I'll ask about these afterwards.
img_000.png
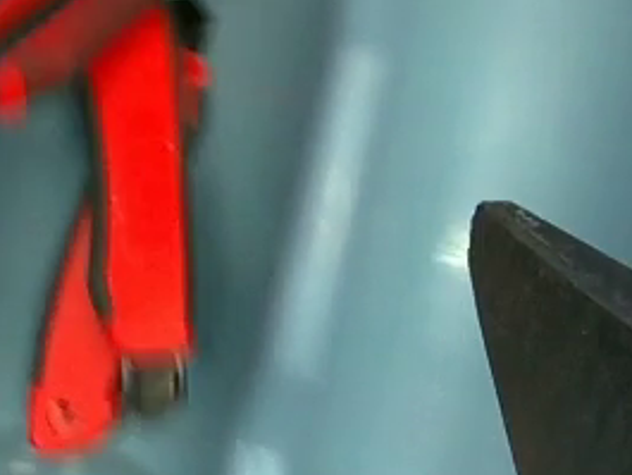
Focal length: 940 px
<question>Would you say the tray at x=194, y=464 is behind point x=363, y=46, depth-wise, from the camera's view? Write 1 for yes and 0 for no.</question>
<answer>1</answer>
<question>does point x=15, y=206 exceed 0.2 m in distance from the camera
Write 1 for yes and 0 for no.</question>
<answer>1</answer>
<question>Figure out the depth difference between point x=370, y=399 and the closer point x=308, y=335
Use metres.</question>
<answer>~0.067 m</answer>
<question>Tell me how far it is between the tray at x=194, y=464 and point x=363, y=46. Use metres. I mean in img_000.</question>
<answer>~0.144 m</answer>
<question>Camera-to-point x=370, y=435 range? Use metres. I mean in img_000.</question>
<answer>~0.321 m</answer>
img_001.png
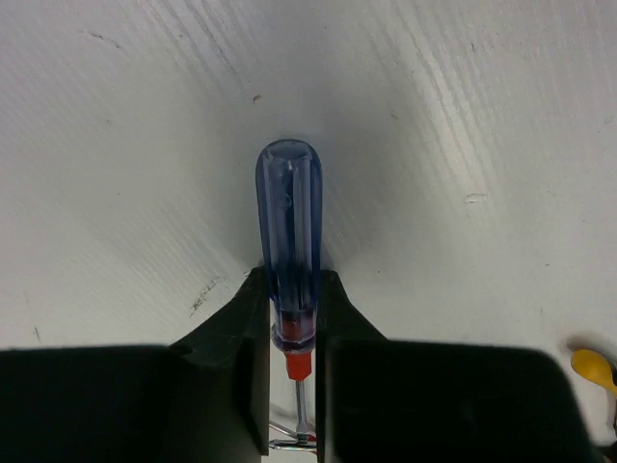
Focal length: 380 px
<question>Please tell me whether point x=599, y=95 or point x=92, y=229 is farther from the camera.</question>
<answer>point x=92, y=229</answer>
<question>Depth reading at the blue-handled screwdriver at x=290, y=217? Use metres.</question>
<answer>~0.125 m</answer>
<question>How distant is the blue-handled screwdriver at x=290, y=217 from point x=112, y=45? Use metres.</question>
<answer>~0.072 m</answer>
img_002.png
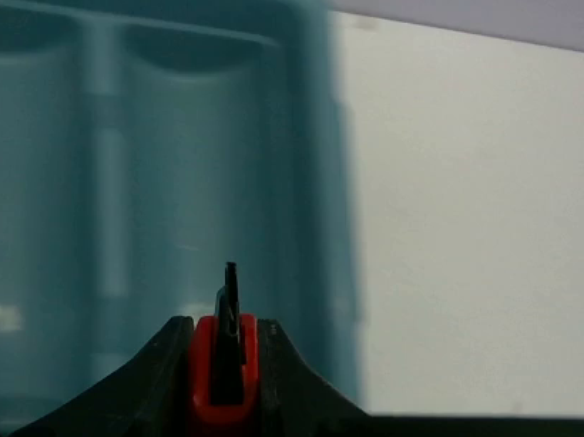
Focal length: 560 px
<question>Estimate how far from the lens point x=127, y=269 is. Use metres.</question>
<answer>~0.323 m</answer>
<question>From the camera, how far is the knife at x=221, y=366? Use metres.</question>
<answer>~0.117 m</answer>
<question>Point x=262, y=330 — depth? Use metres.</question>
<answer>~0.129 m</answer>
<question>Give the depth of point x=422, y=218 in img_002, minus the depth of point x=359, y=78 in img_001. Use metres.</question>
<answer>0.341 m</answer>
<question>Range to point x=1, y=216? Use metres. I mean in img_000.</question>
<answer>~0.291 m</answer>
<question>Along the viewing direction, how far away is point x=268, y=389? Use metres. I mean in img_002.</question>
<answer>~0.093 m</answer>
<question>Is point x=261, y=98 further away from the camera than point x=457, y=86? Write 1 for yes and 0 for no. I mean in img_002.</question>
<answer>0</answer>
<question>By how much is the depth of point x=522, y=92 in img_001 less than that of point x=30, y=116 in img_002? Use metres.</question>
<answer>0.219 m</answer>
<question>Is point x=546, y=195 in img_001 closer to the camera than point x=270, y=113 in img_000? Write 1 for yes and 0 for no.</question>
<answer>1</answer>
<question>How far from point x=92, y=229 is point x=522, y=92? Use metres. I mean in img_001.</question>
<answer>~0.153 m</answer>
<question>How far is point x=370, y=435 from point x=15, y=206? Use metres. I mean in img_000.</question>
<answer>~0.139 m</answer>
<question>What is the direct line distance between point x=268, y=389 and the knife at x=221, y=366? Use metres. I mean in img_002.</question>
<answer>~0.027 m</answer>
